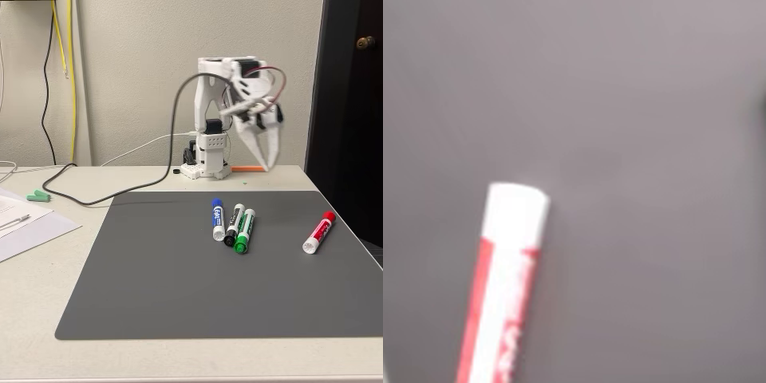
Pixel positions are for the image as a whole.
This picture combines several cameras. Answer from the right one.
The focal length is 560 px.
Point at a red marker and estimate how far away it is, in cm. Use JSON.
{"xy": [488, 351], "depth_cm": 18.9}
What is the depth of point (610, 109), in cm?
20.3
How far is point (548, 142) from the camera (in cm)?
21.2
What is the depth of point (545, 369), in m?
0.205
